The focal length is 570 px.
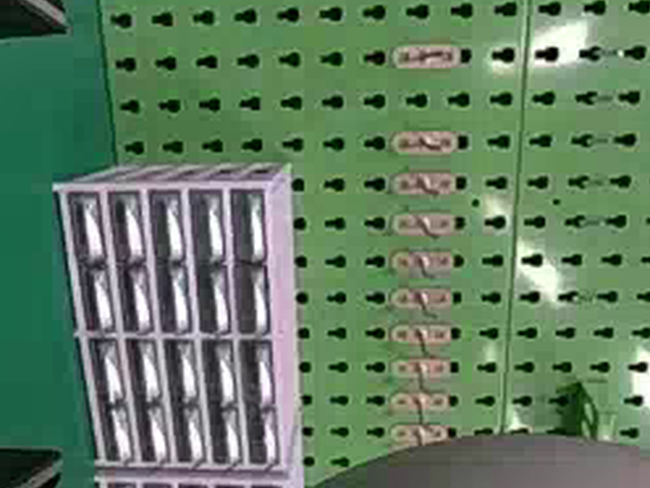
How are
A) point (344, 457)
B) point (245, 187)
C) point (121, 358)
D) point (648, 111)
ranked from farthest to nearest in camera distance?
point (344, 457)
point (648, 111)
point (121, 358)
point (245, 187)

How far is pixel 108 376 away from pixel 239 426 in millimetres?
152

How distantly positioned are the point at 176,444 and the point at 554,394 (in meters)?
0.491

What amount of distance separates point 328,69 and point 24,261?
38.5cm

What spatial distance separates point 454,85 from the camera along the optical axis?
66.1cm

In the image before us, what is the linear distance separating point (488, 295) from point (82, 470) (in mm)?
532

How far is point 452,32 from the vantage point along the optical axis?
64.6cm

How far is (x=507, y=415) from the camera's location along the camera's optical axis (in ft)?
2.529

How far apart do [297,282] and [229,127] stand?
214mm

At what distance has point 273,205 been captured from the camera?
1.874 feet

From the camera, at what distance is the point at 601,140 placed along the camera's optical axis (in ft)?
2.243

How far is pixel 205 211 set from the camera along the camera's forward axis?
0.572 metres

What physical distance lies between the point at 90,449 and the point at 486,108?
60.4 cm

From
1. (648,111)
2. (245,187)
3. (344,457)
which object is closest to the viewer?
(245,187)

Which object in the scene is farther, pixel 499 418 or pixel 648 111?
pixel 499 418

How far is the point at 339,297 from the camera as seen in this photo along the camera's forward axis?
0.763 meters

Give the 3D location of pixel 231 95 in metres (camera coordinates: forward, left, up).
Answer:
(0.681, 0.112, 0.178)

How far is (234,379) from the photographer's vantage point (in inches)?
23.96

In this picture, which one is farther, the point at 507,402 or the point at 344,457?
the point at 344,457

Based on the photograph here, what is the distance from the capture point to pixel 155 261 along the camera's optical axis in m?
0.577

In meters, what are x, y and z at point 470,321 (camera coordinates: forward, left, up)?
(0.737, -0.191, -0.101)

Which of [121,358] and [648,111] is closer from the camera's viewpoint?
[121,358]

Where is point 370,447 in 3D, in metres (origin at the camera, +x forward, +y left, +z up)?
(0.797, -0.065, -0.286)
